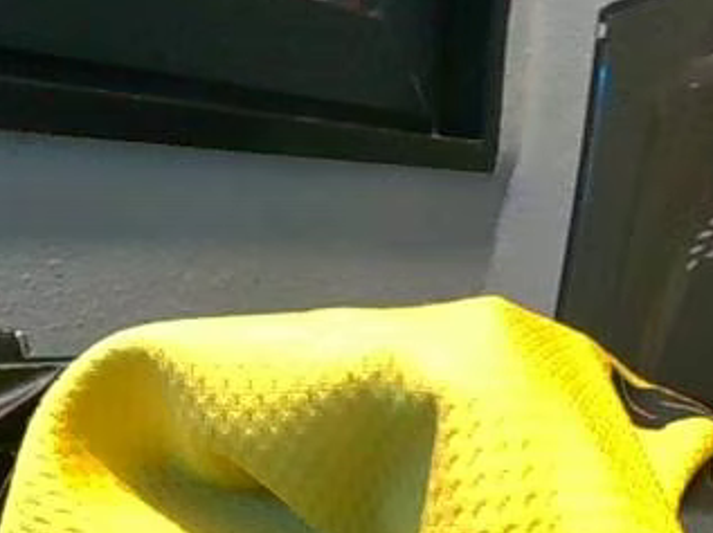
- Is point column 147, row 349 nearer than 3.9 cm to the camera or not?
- no
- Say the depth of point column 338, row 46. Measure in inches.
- 25.9 in
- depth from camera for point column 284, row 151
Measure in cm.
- 55.8 cm
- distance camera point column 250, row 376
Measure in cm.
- 7.3 cm
